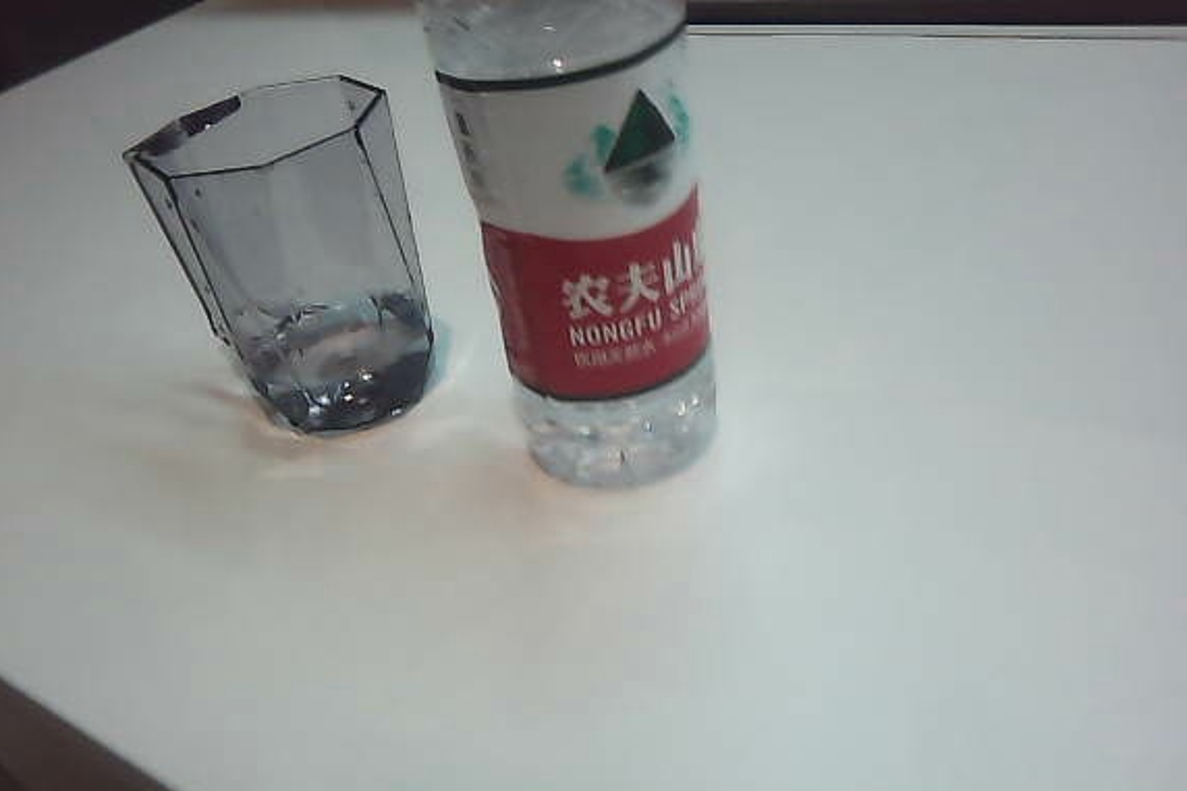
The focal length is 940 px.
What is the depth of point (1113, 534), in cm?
24.3
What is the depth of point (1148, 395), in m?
0.280
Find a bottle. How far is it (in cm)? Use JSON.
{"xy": [567, 113], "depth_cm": 21.5}
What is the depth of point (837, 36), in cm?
55.7
